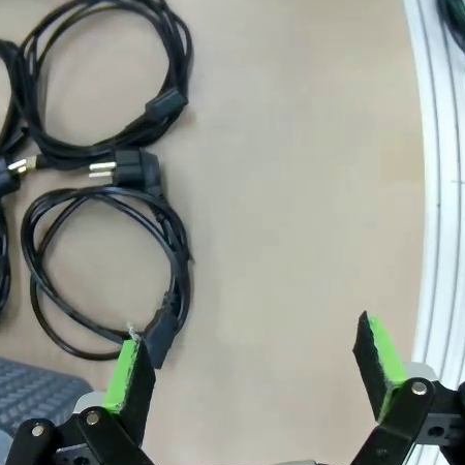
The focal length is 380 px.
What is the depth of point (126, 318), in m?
0.319
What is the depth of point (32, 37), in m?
0.290
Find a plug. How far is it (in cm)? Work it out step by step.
Pixel: (132, 168)
Opposite edges: (124, 186), (133, 150)
Apparent size = √((133 - 124)² + (186 - 150)²) = 37 px
Real size ≈ 2.8 cm
Depth = focal length · real size / apparent size = 380 · 2.8 / 37 = 28.8 cm
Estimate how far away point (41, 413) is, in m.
0.254
